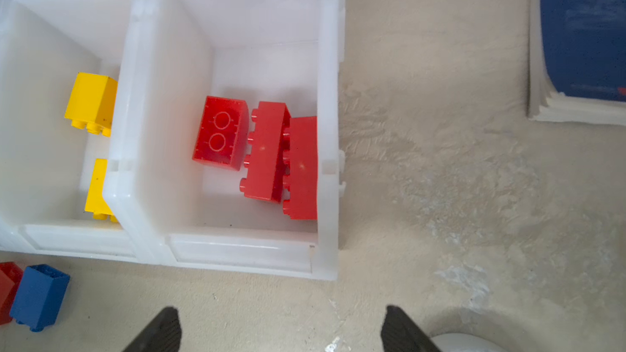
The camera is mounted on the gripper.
You point straight at the small yellow brick at (90, 109) after moving 6.0 inches left and 0.8 inches up.
The blue block at (42, 289) lies ahead of the gripper tips, along the gripper axis, by 4.2 inches.
Relative to the jaws, the side-to-side position of the blue block at (42, 289) is 7.6 inches left.
Only counting the approach direction, the small yellow brick at (90, 109) is forward of the fingertip plane by 6.5 inches.
